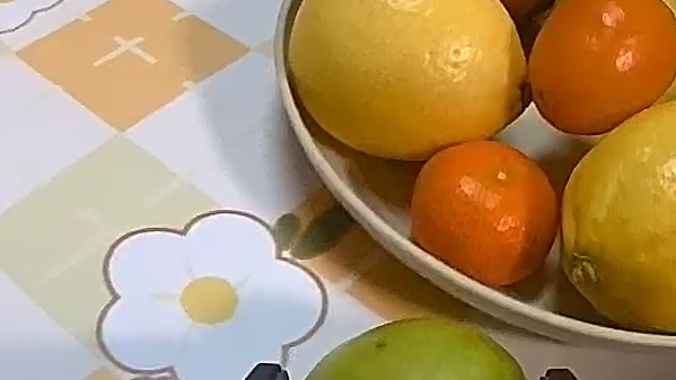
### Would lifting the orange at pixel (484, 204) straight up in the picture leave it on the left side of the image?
no

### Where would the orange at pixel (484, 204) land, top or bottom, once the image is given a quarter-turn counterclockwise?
top

